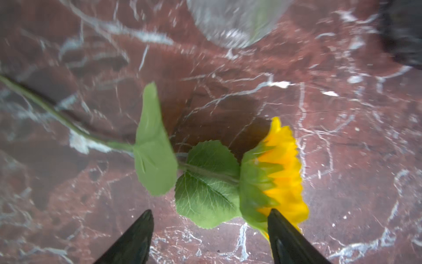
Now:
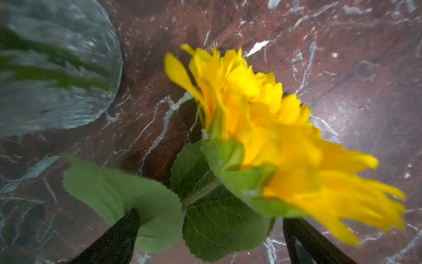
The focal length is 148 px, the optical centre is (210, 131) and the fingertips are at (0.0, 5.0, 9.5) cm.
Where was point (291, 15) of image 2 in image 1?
[354, 94]
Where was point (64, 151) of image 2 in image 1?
[180, 43]
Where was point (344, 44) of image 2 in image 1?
[363, 127]
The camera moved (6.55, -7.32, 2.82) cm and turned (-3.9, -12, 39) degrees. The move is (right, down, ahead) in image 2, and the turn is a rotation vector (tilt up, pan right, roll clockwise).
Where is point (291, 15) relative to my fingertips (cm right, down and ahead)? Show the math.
Same point in image 1: (354, 94)
Lens distortion: small
With the camera's turn undone = (354, 94) rotated by (3.9, 12, -39) degrees = (354, -47)
Parallax in x = 354 - 291 = 63 px
Pixels from centre = 354 - 210 = 144 px
Depth = (focal length * move right - pixels from centre * move ahead) / parallax = (148 * 6.55 - 144 * 2.82) / 63 = (969.4 - 406.08) / 63 = 563.32 / 63 = 8.9 cm
Right of the camera: about 4.9 cm
Down from the camera: about -6.6 cm
From the fingertips = (right, down, depth) - fingertips = (4.9, -6.6, 8.9) - (0.0, 5.0, 9.5) = (4.9, -11.6, -0.6) cm
Is that point where the fingertips would close? no
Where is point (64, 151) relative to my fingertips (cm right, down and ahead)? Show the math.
Same point in image 1: (180, 43)
Lens distortion: small
With the camera's turn undone = (180, 43) rotated by (3.9, 12, -39) degrees = (158, 63)
Parallax in x = 158 - 64 = 94 px
Pixels from centre = 158 - 210 = -52 px
Depth = (focal length * move right - pixels from centre * move ahead) / parallax = (148 * 6.55 - (-52) * 2.82) / 94 = (969.4 - (-146.64)) / 94 = 1116.04 / 94 = 11.9 cm
Right of the camera = (x - centre x) * depth / focal length = (64 - 210) * 11.9 / 148 = -11.7 cm
Down from the camera = (y - centre y) * depth / focal length = (151 - 131) * 11.9 / 148 = 1.6 cm
From the fingertips = (right, down, depth) - fingertips = (-11.7, 1.6, 11.9) - (0.0, 5.0, 9.5) = (-11.7, -3.4, 2.4) cm
Is that point where the fingertips would close? no
